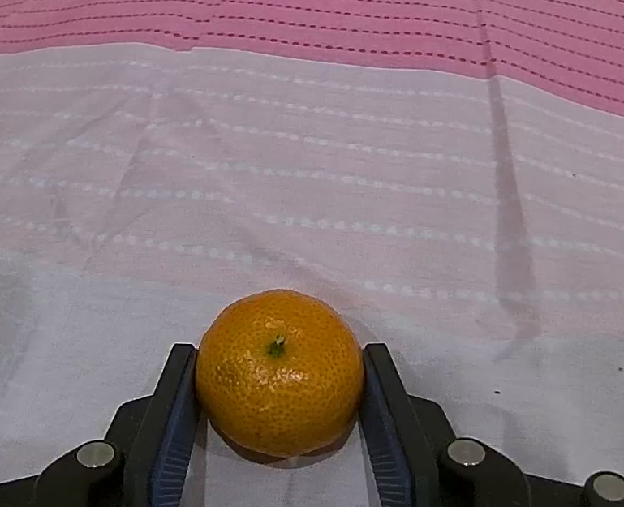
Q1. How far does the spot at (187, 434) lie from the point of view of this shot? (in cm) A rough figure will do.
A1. 10 cm.

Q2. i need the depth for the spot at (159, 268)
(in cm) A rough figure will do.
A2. 15 cm.

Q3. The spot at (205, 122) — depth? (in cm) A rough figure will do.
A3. 19 cm.

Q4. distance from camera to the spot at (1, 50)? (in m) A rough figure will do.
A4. 0.23 m.

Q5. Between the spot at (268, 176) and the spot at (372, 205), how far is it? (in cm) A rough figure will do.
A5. 4 cm.

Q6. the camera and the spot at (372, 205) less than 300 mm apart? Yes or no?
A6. Yes.

